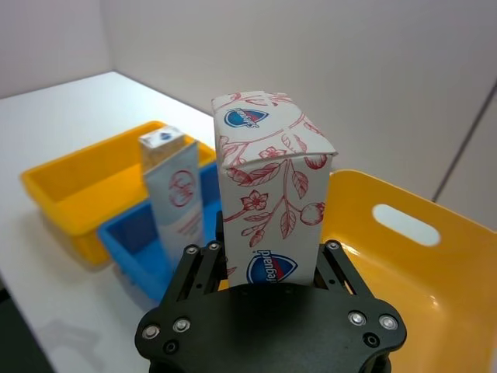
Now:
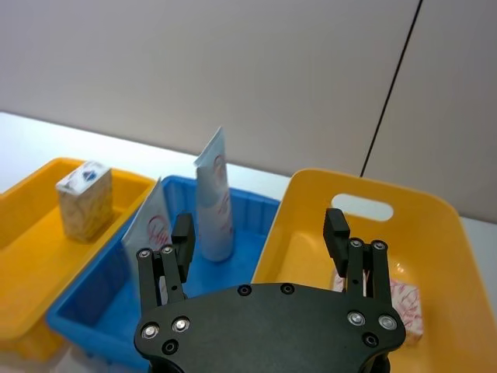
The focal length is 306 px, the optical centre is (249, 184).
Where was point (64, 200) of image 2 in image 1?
[141, 151]
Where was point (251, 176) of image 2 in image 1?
hidden
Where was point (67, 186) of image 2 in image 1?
[146, 140]
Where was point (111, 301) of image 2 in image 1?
[153, 240]
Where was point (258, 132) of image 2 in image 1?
[331, 131]
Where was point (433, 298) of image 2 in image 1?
[458, 344]
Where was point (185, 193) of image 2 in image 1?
hidden
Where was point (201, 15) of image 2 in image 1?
[295, 12]
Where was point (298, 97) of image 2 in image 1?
[376, 101]
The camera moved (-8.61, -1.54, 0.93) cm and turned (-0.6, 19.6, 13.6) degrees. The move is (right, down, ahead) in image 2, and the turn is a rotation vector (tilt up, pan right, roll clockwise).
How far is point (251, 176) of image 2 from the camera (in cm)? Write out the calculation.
Same point in image 1: hidden, so can't triangulate
Estimated depth ≈ 57.5 cm
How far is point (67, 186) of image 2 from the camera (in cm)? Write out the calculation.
Same point in image 1: (146, 140)
Lens distortion: small
Without the rotation = (146, 140) rotated by (0.6, -19.6, -13.6) degrees = (-2, 172)
Parallax in x = -2 - 67 = -69 px
Pixels from centre = -2 - 249 = -251 px
Depth = (focal length · move right - pixels from centre · move ahead) / parallax = (306 · (-8.61) - (-251) · 0.93) / (-69) = (-2634.66 - (-233.43)) / (-69) = -2401.23 / (-69) = 34.8 cm
